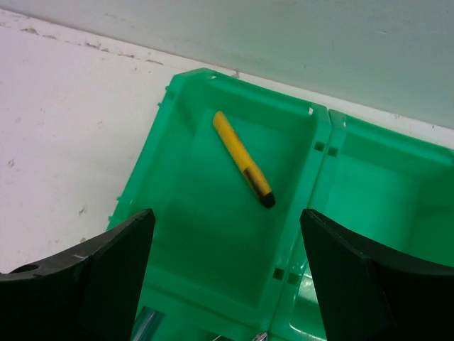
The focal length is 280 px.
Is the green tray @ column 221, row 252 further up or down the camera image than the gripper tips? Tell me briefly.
The green tray @ column 221, row 252 is further down in the camera image.
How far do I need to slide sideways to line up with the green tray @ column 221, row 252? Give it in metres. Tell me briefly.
Close to 0.006 m to the left.
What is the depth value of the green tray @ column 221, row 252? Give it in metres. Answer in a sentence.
I'd estimate 0.249 m.
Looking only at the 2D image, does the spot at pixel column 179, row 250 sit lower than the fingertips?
Yes.
